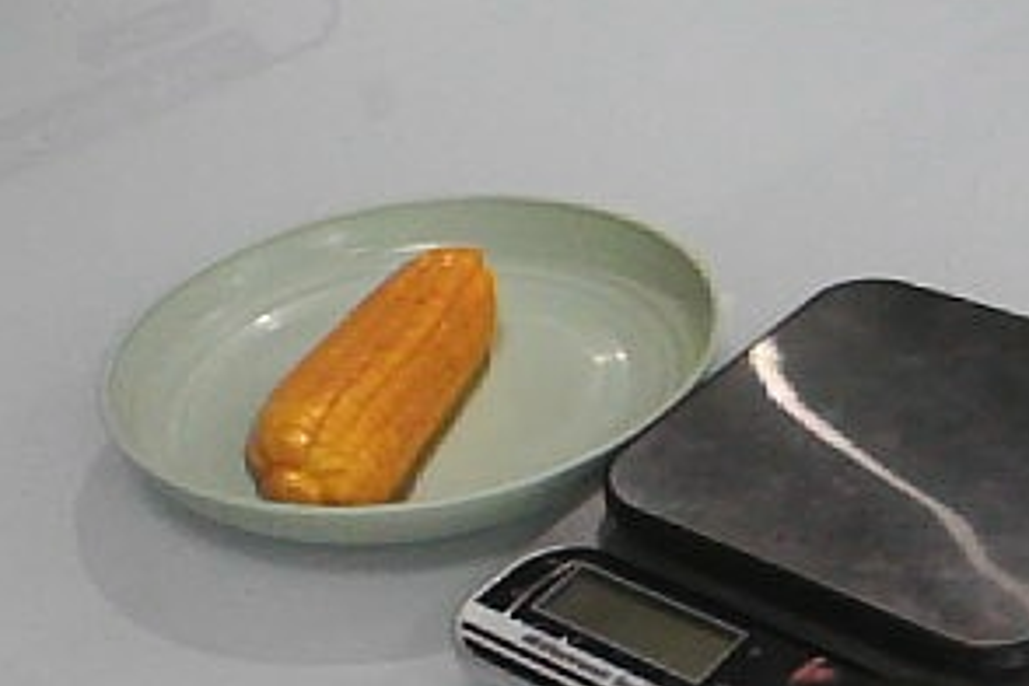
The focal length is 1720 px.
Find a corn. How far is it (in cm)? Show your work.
Location: (351, 421)
Edges: (322, 341), (448, 423)
Apparent span = √((448 − 322)² + (423 − 341)²) = 150 px
Real span ≈ 4.6 cm
Depth = focal length × real span ÷ apparent span = 1720 × 4.6 ÷ 150 = 52.7 cm
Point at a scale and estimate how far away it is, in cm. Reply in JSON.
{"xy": [925, 484], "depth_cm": 45.3}
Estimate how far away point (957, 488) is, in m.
0.451
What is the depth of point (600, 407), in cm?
55.4
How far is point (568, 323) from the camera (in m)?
0.602
